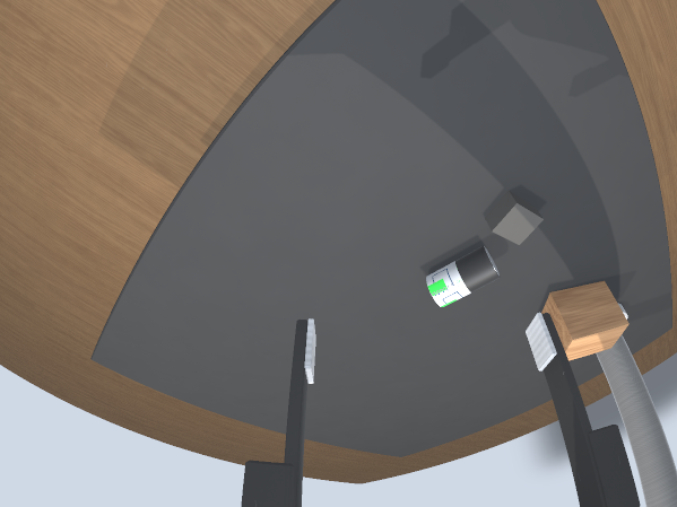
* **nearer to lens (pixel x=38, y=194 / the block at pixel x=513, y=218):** The block at pixel x=513, y=218
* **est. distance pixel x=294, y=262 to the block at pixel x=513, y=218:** 0.192 meters
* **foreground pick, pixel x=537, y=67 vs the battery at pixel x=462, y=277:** Pixel x=537, y=67
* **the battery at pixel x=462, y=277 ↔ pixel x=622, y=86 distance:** 0.214 meters
